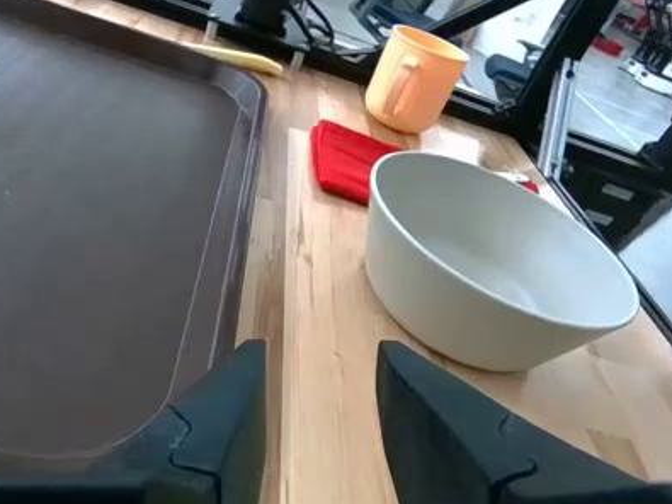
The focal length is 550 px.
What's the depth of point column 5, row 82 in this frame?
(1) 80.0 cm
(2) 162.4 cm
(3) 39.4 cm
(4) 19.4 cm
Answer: (3) 39.4 cm
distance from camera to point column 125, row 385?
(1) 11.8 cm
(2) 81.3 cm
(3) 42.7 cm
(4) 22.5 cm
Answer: (4) 22.5 cm
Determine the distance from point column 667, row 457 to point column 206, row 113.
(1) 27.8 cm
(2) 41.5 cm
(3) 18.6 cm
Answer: (2) 41.5 cm
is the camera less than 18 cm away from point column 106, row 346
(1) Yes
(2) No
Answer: (2) No
